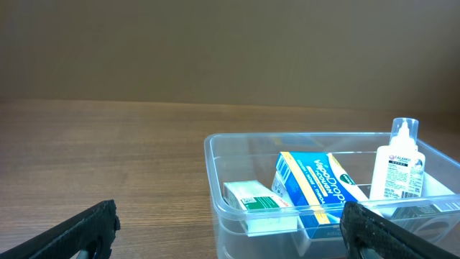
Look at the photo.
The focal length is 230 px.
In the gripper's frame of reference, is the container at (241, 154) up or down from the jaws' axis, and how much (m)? 0.096 m down.
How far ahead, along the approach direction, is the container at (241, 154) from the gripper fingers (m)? 0.197 m.
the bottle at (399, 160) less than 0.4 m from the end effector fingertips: Yes.
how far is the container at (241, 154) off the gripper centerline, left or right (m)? 0.015 m right.
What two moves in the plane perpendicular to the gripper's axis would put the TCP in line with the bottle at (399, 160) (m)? 0.225 m right, 0.100 m down.
